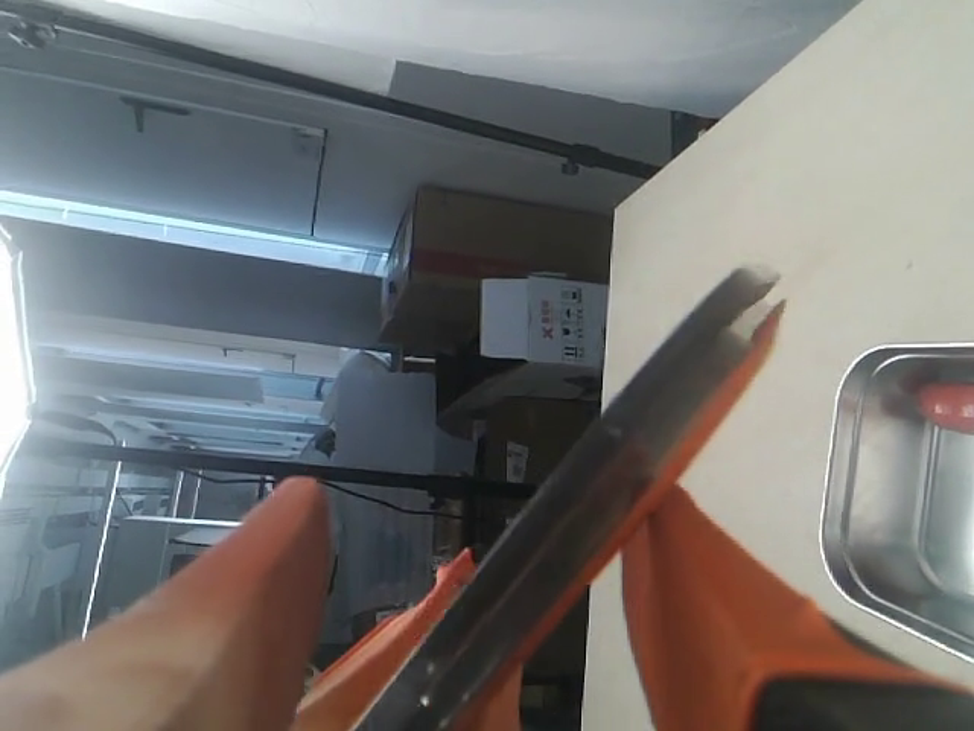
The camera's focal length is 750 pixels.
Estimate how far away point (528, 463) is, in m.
2.061
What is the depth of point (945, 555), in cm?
44.3
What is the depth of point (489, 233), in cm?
201.2
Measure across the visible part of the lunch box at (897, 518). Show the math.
Actual span ~ 15.3 cm
Edges: (897, 344), (897, 626)
Span in pixels = 626 - 344 = 282 px
